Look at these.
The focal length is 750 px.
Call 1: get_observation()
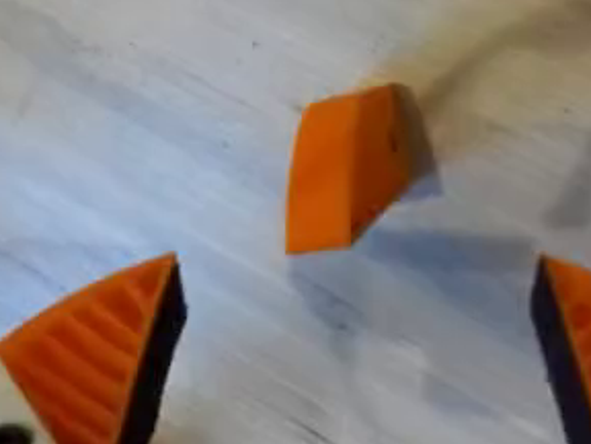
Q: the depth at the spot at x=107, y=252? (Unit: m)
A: 0.339 m
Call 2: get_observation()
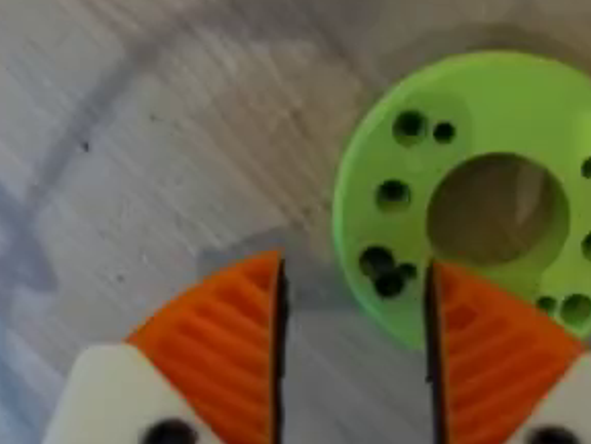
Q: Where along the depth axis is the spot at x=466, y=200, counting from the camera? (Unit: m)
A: 0.215 m
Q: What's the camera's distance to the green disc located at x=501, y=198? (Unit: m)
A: 0.214 m
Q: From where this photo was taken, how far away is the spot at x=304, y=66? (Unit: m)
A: 0.212 m
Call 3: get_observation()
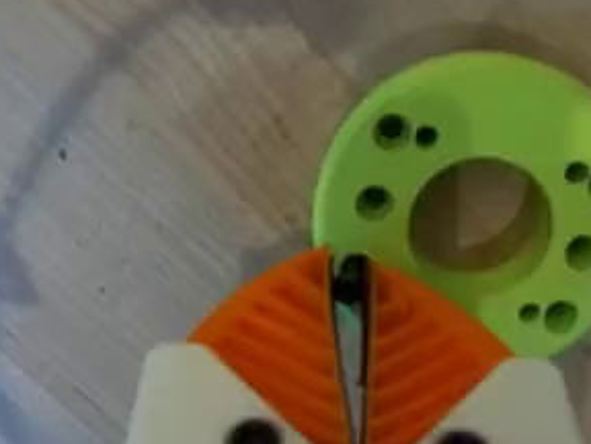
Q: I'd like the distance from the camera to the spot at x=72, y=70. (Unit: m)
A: 0.212 m
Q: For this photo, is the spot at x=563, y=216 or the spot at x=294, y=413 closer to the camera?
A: the spot at x=294, y=413
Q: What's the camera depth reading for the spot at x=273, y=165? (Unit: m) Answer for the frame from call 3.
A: 0.215 m
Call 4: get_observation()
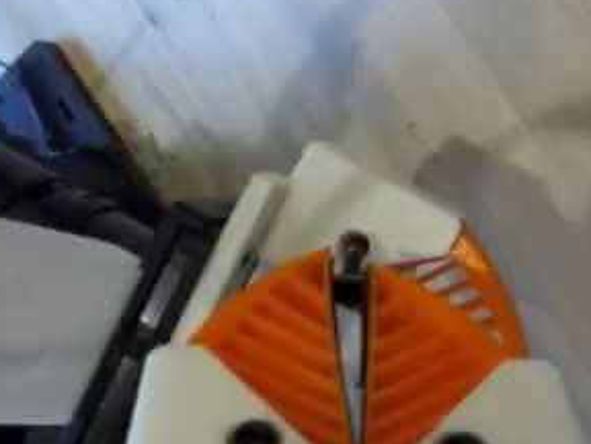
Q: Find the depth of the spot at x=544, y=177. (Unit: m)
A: 0.363 m
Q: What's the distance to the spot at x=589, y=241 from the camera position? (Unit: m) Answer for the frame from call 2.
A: 0.205 m
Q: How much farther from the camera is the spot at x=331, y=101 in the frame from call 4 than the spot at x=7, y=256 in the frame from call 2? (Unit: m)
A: 0.165 m
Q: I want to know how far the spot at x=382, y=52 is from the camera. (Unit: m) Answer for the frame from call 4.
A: 0.386 m
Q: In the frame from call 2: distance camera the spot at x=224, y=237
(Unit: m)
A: 0.227 m
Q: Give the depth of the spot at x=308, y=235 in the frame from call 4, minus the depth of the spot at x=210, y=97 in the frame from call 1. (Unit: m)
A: -0.085 m
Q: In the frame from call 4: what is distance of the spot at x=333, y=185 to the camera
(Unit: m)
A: 0.220 m
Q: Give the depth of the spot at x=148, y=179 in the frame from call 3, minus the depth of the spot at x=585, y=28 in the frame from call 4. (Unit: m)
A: -0.129 m
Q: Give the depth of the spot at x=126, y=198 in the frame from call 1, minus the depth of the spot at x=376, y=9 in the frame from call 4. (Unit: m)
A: -0.056 m
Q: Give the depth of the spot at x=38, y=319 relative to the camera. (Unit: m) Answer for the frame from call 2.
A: 0.240 m
